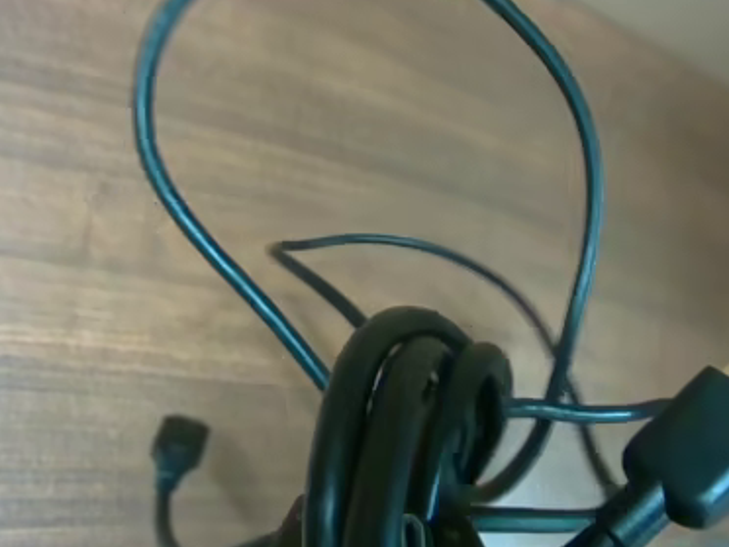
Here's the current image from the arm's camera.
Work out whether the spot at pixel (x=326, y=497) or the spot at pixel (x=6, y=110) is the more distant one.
spot at pixel (x=6, y=110)
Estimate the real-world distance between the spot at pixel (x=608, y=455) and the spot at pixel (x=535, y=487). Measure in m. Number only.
0.084
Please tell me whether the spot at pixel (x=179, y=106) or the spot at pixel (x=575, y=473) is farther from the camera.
spot at pixel (x=575, y=473)
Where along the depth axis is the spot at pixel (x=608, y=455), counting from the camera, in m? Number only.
0.500
